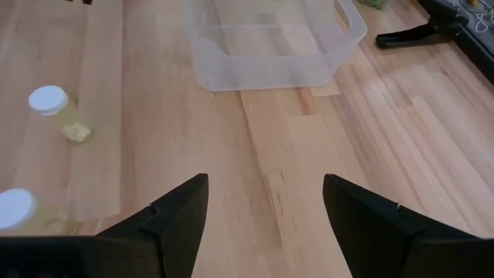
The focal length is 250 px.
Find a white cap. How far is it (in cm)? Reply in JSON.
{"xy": [49, 99], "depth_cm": 20.9}
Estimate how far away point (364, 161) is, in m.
0.28
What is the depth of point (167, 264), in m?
0.06
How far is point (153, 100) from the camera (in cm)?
29.2
